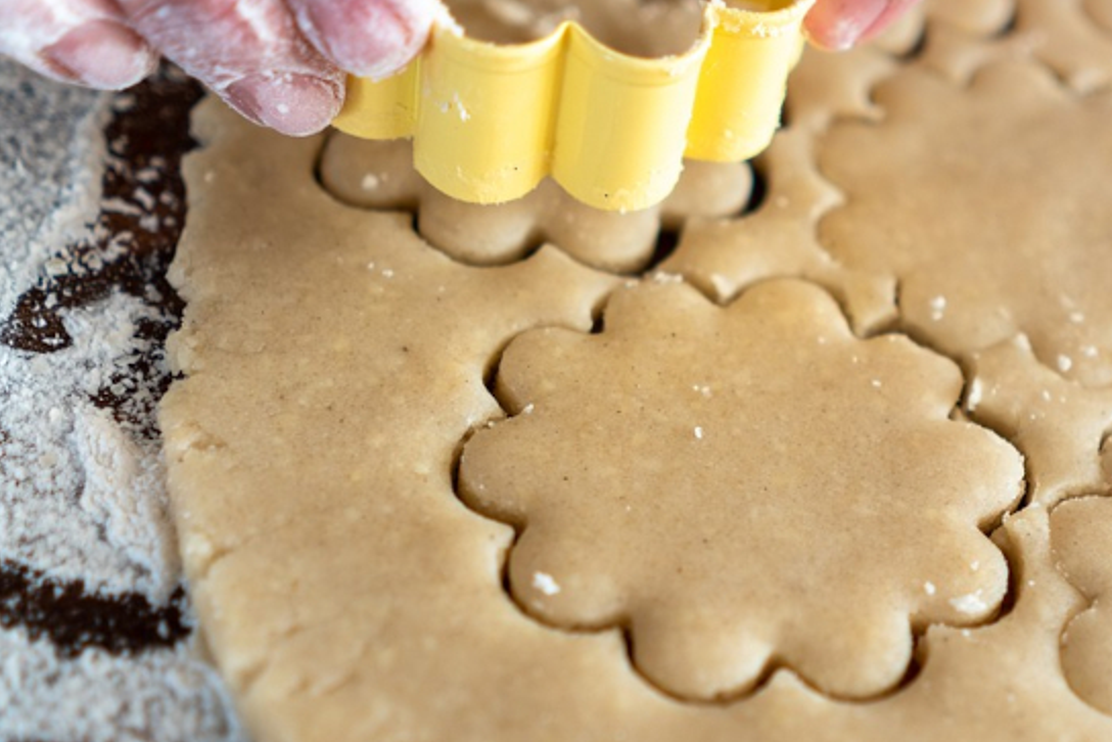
### I need the width of the flower-shaped dough cutout near <743, 489>.
6.0cm

### Checking: how far is the flower-shaped dough cutout near <743, 489> from my camera right now?
21.4cm

